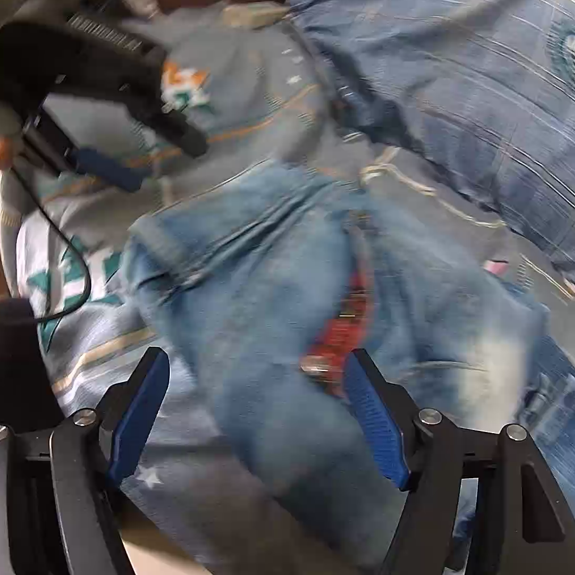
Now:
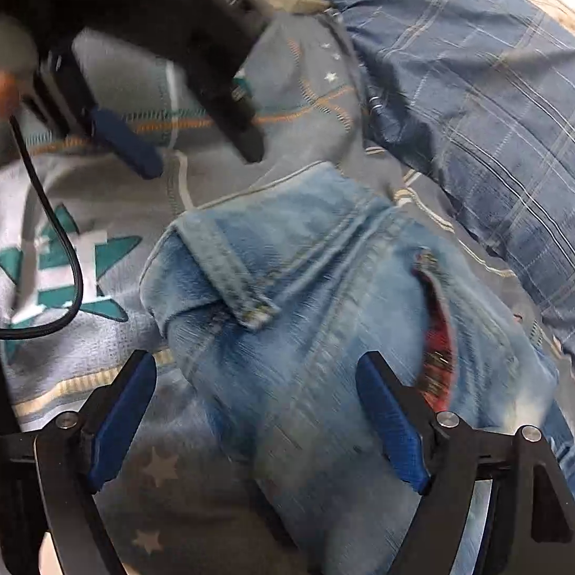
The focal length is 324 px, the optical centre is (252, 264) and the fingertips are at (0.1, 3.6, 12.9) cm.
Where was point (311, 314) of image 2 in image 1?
[241, 271]
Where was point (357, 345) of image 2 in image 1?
[284, 290]
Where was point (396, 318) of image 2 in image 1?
[321, 267]
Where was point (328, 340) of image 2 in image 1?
[255, 288]
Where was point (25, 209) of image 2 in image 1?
[49, 241]
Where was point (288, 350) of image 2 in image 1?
[220, 297]
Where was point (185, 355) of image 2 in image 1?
[148, 314]
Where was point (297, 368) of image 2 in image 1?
[226, 310]
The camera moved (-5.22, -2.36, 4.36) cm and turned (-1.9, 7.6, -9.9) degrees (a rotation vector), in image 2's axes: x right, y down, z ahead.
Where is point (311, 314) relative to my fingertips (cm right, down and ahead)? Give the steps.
Same point in image 1: (241, 271)
Lens distortion: small
With the camera's turn undone = (241, 271) rotated by (1.9, -7.6, 9.9) degrees = (198, 255)
Shift in x = 198 - 311 = -113 px
Pixels from centre = 198 - 252 = -54 px
Depth = (focal length * move right - pixels from centre * move ahead) / shift = (324 * (-5.22) - (-54) * 4.36) / (-113) = (-1691.28 - (-235.44)) / (-113) = -1455.84 / (-113) = 12.9 cm
Right of the camera = (x - centre x) * depth / focal length = (311 - 252) * 12.9 / 324 = 2.3 cm
Down from the camera = (y - centre y) * depth / focal length = (314 - 264) * 12.9 / 324 = 2.0 cm
Offset = (right, down, depth) - fingertips = (2.3, 2.0, 12.9) - (0.1, 3.6, 12.9) = (2.2, -1.6, 0.0) cm
Is that point where the fingertips would close? maybe
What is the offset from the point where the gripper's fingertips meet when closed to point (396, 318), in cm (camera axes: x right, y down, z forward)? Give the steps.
Same point in image 1: (321, 267)
Lens distortion: too large to triangulate
Estimated depth ~ 12.8 cm
Right of the camera ~ 6.2 cm
Down from the camera ~ 2.3 cm
Offset = (right, down, depth) - fingertips = (6.2, 2.3, 12.8) - (0.1, 3.6, 12.9) = (6.1, -1.3, -0.1) cm
Is that point where the fingertips would close? no
